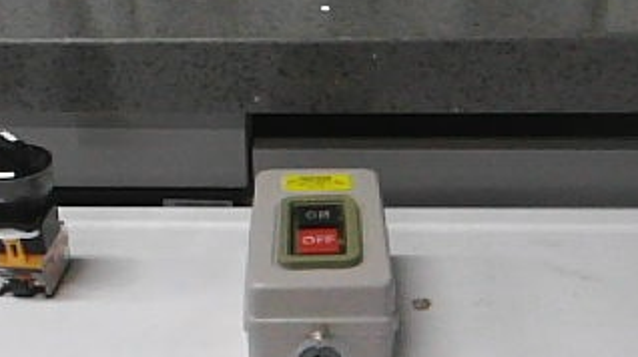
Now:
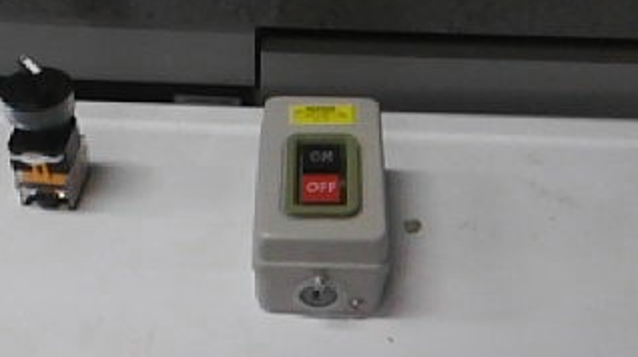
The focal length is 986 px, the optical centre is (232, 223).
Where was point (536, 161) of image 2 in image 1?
[551, 246]
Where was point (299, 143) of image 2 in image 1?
[294, 204]
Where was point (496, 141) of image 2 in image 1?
[506, 230]
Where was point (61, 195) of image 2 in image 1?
[37, 282]
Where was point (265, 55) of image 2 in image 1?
[258, 152]
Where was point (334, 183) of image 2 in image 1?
[332, 236]
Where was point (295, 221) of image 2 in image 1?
[291, 271]
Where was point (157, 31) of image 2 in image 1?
[145, 128]
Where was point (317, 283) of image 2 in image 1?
[318, 342]
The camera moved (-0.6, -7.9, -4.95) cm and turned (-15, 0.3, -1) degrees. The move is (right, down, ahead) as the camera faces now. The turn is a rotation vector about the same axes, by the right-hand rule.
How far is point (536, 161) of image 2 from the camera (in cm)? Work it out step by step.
Match in image 1: (551, 246)
Lens distortion: small
Corrected for the turn = (551, 246) rotated by (15, -0.3, 1) degrees = (556, -11)
Disparity in y = -11 - 161 = -172 px
Pixels from centre = -11 - 223 = -234 px
Depth = (focal length · move down - pixels from centre · move ahead) / disparity = (986 · (-7.9) - (-234) · (-4.95)) / (-172) = (-7789.4 - 1158.3) / (-172) = -8947.7 / (-172) = 52.0 cm
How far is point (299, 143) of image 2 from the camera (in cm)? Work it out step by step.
Match in image 1: (294, 204)
Lens distortion: small
Corrected for the turn = (294, 204) rotated by (15, -0.3, 1) degrees = (294, -60)
Disparity in y = -60 - 143 = -203 px
Pixels from centre = -60 - 223 = -283 px
Depth = (focal length · move down - pixels from centre · move ahead) / disparity = (986 · (-7.9) - (-283) · (-4.95)) / (-203) = (-7789.4 - 1400.85) / (-203) = -9190.25 / (-203) = 45.3 cm
